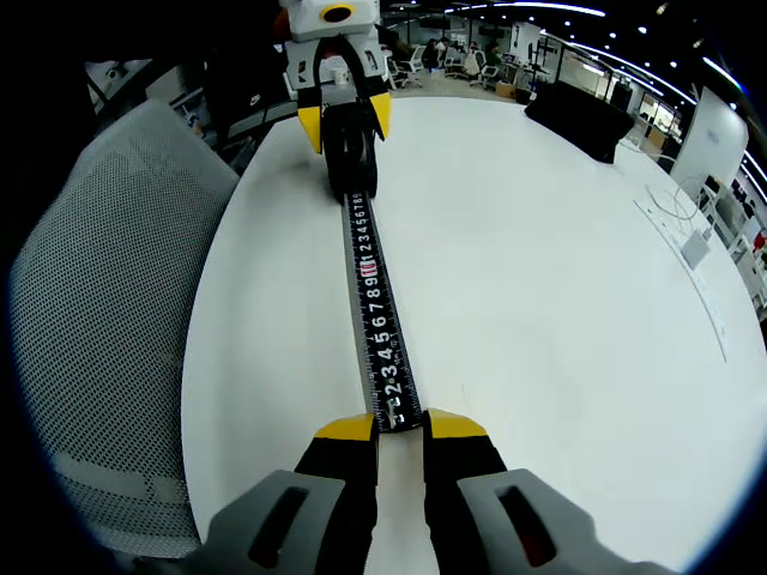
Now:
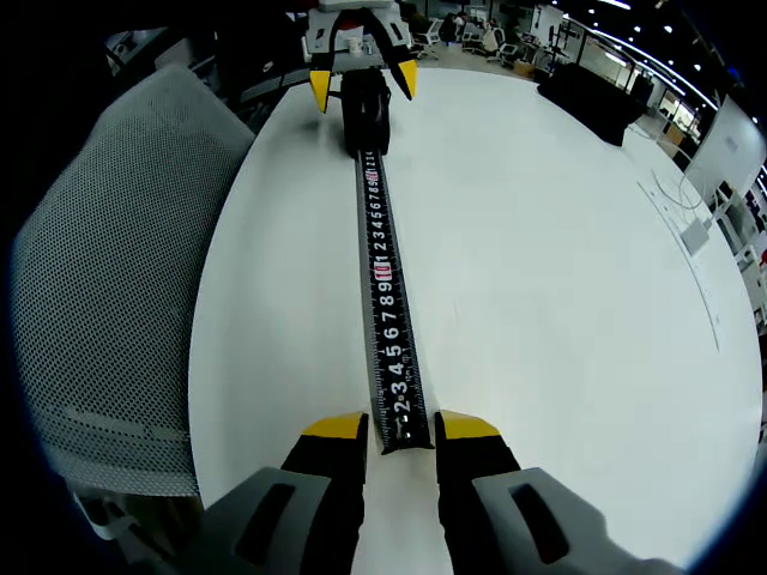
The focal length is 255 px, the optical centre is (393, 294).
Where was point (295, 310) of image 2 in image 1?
[286, 369]
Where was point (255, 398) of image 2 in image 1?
[251, 459]
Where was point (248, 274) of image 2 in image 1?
[236, 329]
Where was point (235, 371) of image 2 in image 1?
[228, 431]
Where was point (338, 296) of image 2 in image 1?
[330, 353]
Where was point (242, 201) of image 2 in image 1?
[228, 247]
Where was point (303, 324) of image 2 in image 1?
[295, 383]
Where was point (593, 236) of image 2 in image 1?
[592, 262]
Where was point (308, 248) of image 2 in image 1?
[296, 301]
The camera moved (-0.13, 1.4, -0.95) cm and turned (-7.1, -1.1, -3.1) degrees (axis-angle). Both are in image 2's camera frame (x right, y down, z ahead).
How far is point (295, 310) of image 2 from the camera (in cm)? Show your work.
Same point in image 1: (286, 369)
Lens distortion: too large to triangulate
Estimated depth ~ 15.7 cm
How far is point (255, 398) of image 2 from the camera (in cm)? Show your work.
Same point in image 1: (251, 459)
Lens distortion: too large to triangulate
Estimated depth ~ 13.1 cm
